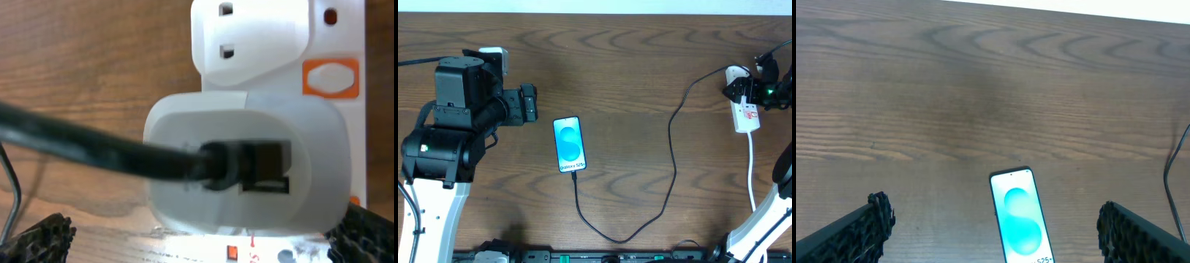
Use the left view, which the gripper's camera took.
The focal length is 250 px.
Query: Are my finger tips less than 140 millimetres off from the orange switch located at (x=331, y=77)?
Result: Yes
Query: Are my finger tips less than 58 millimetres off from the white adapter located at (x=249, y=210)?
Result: Yes
